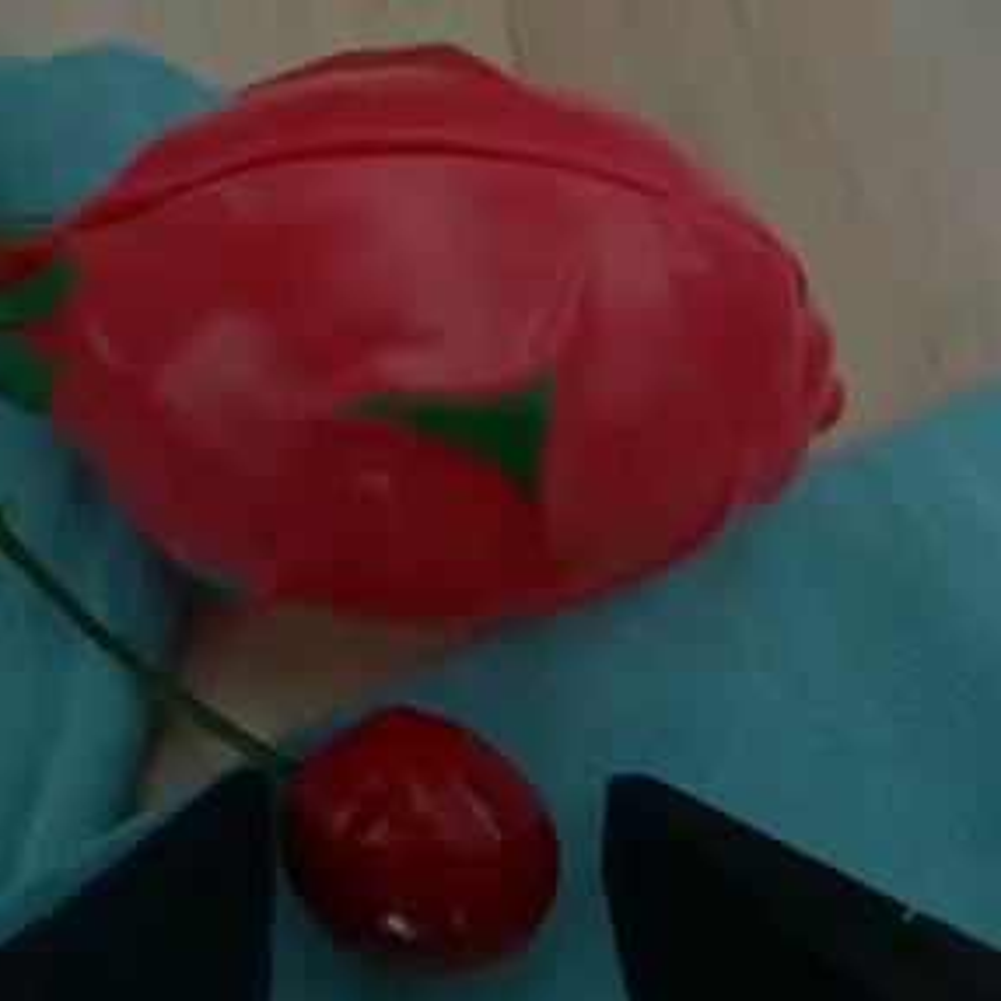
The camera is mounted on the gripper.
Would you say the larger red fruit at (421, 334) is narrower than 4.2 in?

yes

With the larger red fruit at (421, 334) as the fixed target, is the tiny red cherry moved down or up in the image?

up

